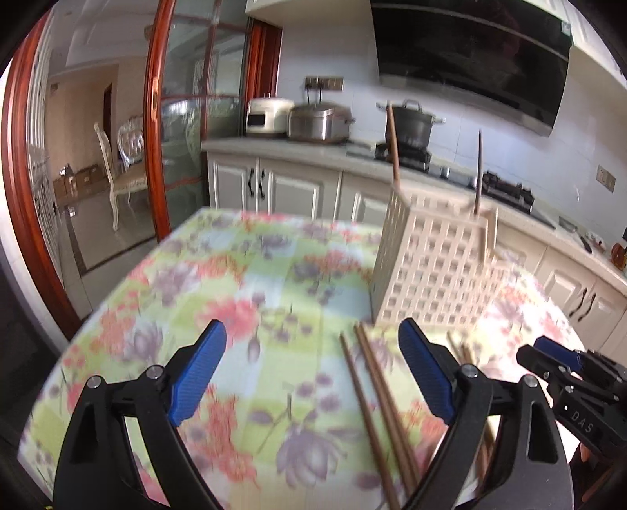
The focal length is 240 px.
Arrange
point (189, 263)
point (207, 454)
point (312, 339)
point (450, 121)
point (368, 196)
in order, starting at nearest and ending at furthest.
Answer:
point (207, 454) < point (312, 339) < point (189, 263) < point (368, 196) < point (450, 121)

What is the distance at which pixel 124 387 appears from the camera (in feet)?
0.182

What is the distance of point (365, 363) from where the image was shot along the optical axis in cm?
22.3

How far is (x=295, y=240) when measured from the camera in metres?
0.423

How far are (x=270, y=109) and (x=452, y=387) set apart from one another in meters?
1.287

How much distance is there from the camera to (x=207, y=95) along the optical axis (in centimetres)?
108.8

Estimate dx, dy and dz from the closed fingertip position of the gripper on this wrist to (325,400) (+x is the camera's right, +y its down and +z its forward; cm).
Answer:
(1.2, 9.0, 5.5)

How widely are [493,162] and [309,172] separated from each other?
0.932 meters

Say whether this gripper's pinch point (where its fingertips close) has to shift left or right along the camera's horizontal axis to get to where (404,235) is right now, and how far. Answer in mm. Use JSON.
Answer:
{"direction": "right", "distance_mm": 80}

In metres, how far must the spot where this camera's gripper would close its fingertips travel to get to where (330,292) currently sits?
0.186

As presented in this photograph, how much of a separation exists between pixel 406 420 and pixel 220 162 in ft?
3.963

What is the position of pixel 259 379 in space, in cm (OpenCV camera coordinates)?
(-4.9, 11.0, 19.8)

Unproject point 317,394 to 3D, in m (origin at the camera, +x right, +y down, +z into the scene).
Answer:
(0.005, 0.120, 0.191)

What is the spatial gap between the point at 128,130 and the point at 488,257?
11.670ft

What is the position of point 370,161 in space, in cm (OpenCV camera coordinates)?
(19.4, -32.3, 74.5)

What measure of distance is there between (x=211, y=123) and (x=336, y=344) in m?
1.481

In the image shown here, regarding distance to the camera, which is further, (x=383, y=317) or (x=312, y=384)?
(x=383, y=317)

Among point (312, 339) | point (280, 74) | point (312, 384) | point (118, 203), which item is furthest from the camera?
point (118, 203)

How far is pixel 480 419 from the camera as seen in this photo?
43 mm

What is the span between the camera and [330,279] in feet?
1.106

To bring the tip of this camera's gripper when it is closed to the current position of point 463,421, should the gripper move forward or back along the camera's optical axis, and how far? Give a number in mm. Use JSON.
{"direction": "back", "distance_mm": 85}

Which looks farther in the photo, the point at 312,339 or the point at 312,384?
the point at 312,339

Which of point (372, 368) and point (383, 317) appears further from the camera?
point (383, 317)

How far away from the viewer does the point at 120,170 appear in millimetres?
2450

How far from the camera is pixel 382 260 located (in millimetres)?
269

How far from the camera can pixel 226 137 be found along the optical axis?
1.359 meters

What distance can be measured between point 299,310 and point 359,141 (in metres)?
1.223
